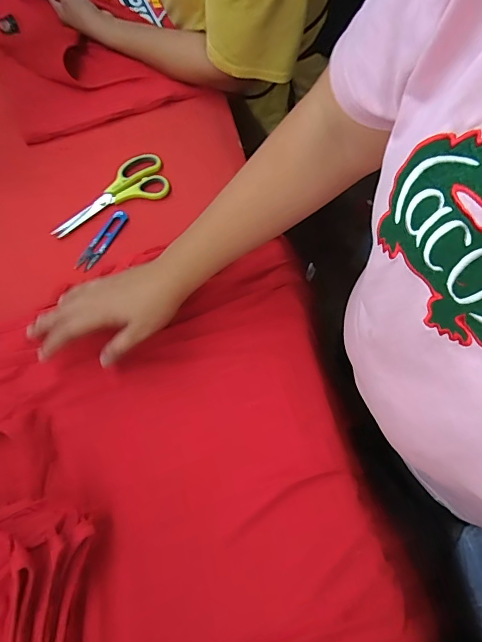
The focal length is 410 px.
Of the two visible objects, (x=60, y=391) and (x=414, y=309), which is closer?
(x=414, y=309)

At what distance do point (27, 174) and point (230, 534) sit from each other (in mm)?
604

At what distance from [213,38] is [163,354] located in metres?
0.439

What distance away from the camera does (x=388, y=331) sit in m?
0.292

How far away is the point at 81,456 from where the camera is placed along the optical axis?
47.6 centimetres

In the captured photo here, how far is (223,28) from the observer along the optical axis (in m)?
0.569

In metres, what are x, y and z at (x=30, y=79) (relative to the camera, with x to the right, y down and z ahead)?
(-0.334, -0.386, 0.710)

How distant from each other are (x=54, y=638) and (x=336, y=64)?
0.555m

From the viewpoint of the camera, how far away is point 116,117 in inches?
26.76

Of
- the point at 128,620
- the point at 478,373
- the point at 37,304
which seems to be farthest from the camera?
the point at 37,304

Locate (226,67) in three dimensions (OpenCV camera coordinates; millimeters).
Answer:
(-17, -370, 621)

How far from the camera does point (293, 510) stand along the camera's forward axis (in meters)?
0.448

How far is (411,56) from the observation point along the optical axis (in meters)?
0.231

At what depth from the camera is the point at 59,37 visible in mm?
699

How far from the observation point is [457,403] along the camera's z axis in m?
0.246

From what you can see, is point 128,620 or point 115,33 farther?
point 115,33

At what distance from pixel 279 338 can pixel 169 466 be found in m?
0.207

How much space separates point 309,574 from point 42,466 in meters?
0.319

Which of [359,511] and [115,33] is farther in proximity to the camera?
[115,33]

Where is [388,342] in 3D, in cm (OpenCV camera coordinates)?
(11.4, 1.7, 30.0)

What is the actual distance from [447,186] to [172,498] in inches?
16.67

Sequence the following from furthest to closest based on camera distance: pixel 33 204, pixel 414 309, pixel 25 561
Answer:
pixel 33 204 > pixel 25 561 > pixel 414 309

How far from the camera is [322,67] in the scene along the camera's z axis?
29.96 inches
